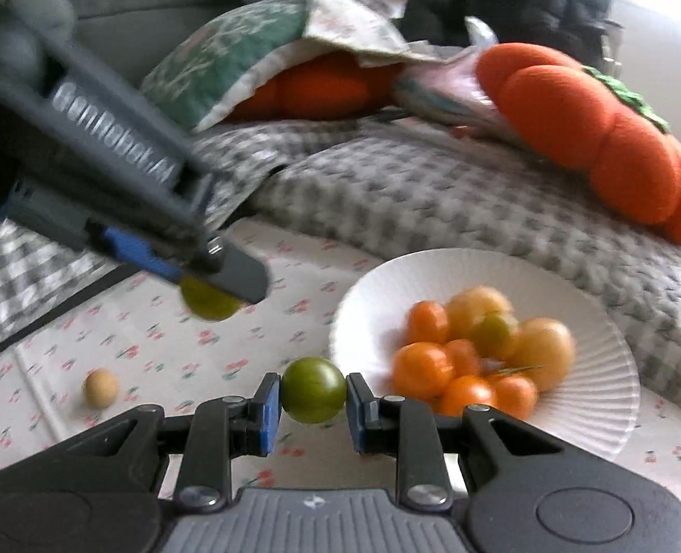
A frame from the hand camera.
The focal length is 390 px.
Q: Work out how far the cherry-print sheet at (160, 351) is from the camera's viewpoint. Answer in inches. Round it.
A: 11 inches
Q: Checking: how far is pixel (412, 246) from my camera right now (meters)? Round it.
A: 0.35 meters
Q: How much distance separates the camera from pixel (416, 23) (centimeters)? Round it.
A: 89 centimeters
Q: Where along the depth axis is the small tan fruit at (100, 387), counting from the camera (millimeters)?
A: 215 millimeters
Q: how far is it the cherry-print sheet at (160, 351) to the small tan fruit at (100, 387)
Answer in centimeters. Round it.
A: 6 centimeters
